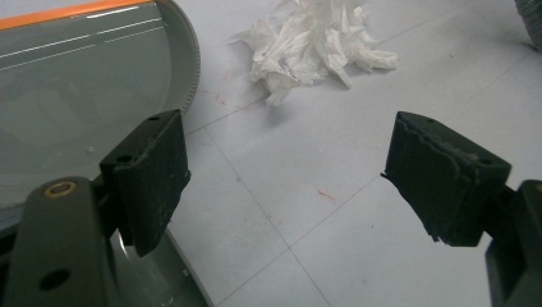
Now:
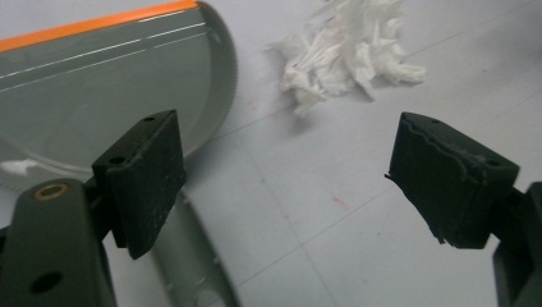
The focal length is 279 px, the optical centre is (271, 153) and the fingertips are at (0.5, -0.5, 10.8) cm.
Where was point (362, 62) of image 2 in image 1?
[333, 48]
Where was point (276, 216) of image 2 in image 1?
[257, 218]
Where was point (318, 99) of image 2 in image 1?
[293, 85]
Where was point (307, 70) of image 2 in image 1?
[277, 59]
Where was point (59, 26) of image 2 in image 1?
out of view
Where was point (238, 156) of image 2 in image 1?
[208, 155]
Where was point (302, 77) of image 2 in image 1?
[272, 62]
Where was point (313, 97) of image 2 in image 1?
[287, 84]
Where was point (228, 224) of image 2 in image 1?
[200, 232]
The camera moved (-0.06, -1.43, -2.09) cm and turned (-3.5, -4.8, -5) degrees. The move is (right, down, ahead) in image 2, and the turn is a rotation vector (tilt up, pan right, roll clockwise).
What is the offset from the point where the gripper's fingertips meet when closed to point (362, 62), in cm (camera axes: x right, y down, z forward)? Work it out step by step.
In image 1: (333, 48)
Lens distortion: small
Corrected for the turn = (333, 48) rotated by (3.5, 4.8, 5) degrees = (370, 32)
Disparity in y = 32 - 62 = -30 px
Pixels from centre = 32 - 153 = -121 px
Depth = (focal length * move down - pixels from centre * move ahead) / disparity = (279 * (-1.43) - (-121) * (-2.09)) / (-30) = (-398.97 - 252.89) / (-30) = -651.86 / (-30) = 21.7 cm
Right of the camera = (x - centre x) * depth / focal length = (362 - 271) * 21.7 / 279 = 7.1 cm
Down from the camera = (y - centre y) * depth / focal length = (62 - 153) * 21.7 / 279 = -7.1 cm
Offset = (right, down, depth) - fingertips = (7.1, -7.1, 21.7) - (0.5, -0.5, 10.8) = (6.6, -6.6, 10.9) cm
Between the fingers? no
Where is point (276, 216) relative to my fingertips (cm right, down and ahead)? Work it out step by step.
In image 1: (257, 218)
Lens distortion: small
Corrected for the turn = (257, 218) rotated by (3.5, 4.8, 5) degrees = (276, 200)
Disparity in y = 200 - 216 = -16 px
Pixels from centre = 200 - 153 = 47 px
Depth = (focal length * move down - pixels from centre * move ahead) / disparity = (279 * (-1.43) - 47 * (-2.09)) / (-16) = (-398.97 - (-98.23)) / (-16) = -300.74 / (-16) = 18.8 cm
Right of the camera = (x - centre x) * depth / focal length = (276 - 271) * 18.8 / 279 = 0.3 cm
Down from the camera = (y - centre y) * depth / focal length = (216 - 153) * 18.8 / 279 = 4.2 cm
Offset = (right, down, depth) - fingertips = (0.3, 4.2, 18.8) - (0.5, -0.5, 10.8) = (-0.2, 4.7, 8.0) cm
Between the fingers? no
